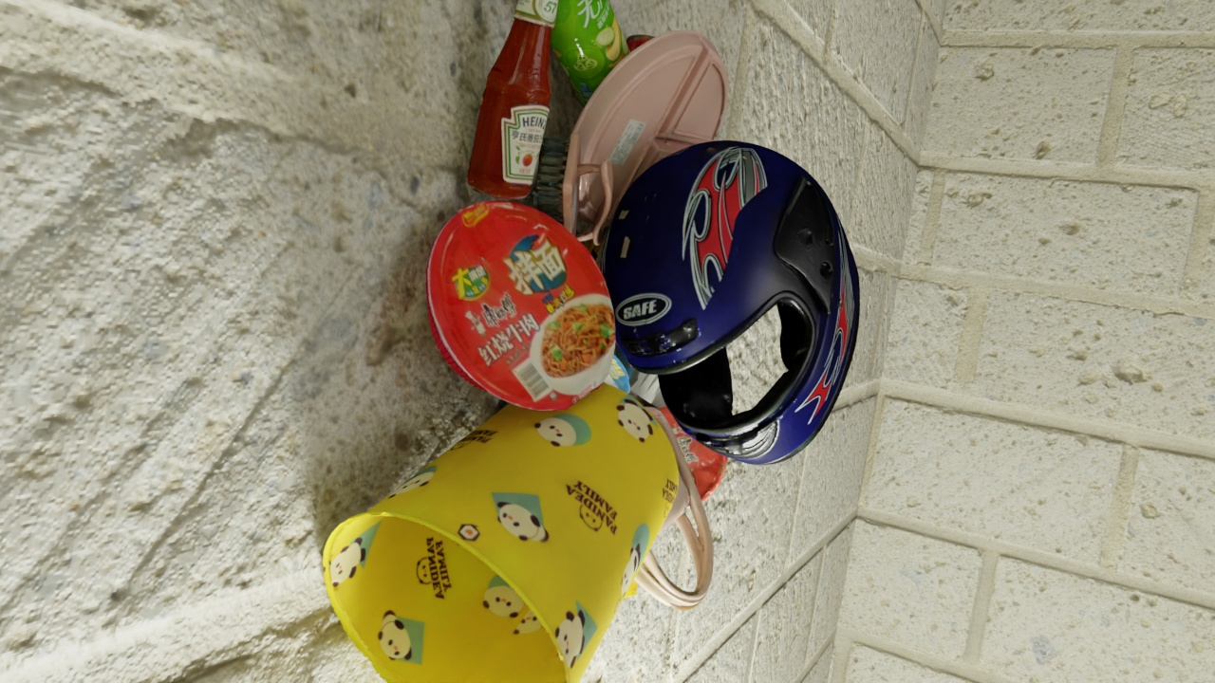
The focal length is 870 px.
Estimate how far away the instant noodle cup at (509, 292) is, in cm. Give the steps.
Endpoints: (520, 203), (521, 407)
True span: about 18.0 cm
Span in pixels = sqrt((521 - 520)^2 + (407 - 203)^2) = 204 px
Distance from the camera = focal length * true span / span in pixels = 870 * 18.0 / 204 = 76.8 cm
